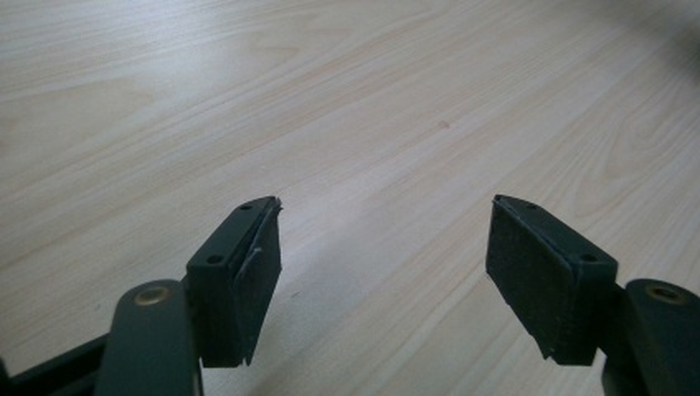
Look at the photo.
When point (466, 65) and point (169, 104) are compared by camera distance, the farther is point (466, 65).
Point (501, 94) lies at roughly 22.4 centimeters from the camera.
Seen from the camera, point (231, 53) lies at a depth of 19.6 centimeters.
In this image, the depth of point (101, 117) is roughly 16.0 centimeters.
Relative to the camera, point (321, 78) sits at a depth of 20.0 centimeters.
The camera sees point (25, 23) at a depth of 17.8 centimeters.
